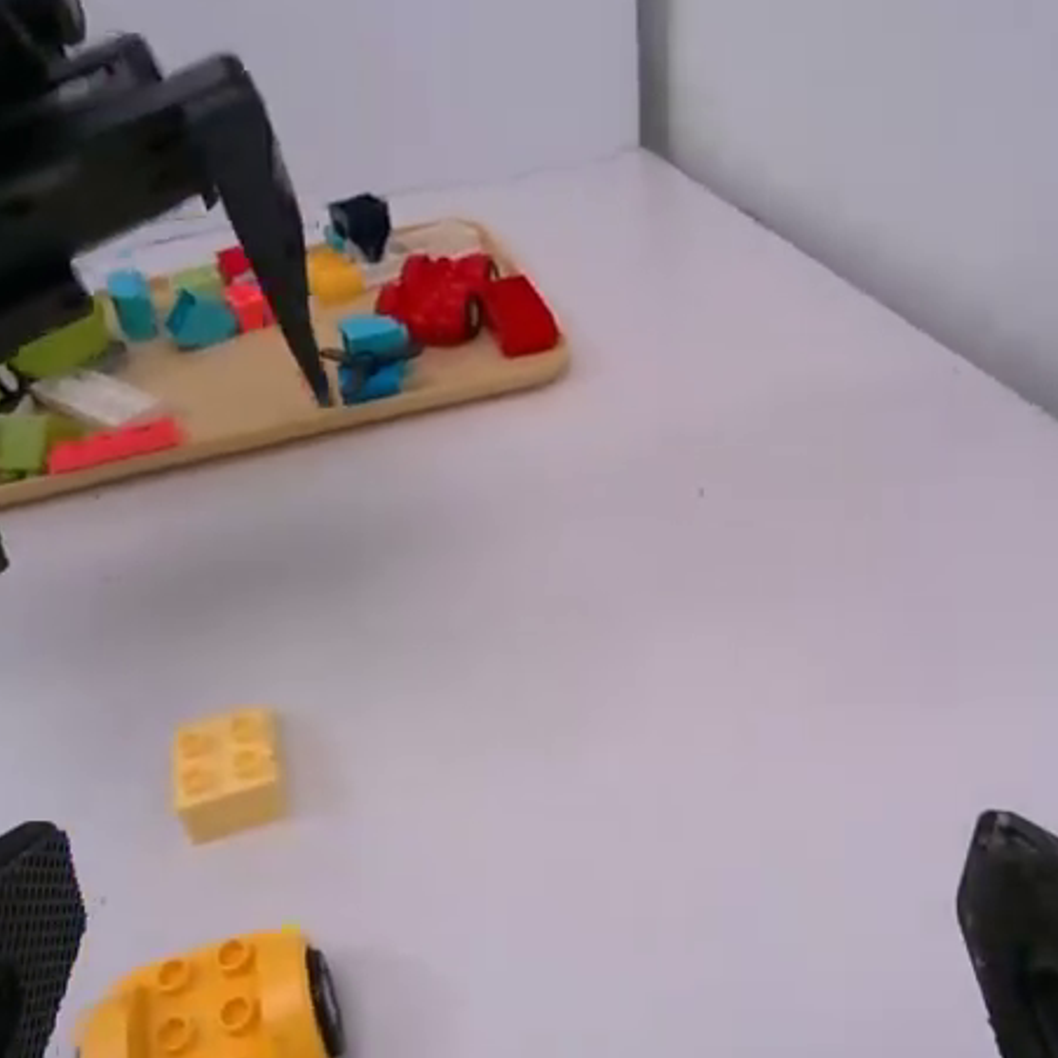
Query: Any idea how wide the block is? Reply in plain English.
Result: I'd say 36mm.
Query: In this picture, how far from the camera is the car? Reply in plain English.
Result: It's about 231mm away.
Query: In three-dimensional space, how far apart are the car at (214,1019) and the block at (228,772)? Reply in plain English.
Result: Estimated: 81mm.
